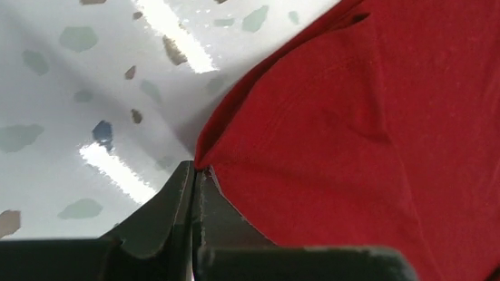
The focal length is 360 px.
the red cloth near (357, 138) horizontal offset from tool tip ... Right by 9 cm
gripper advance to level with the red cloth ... 4 cm
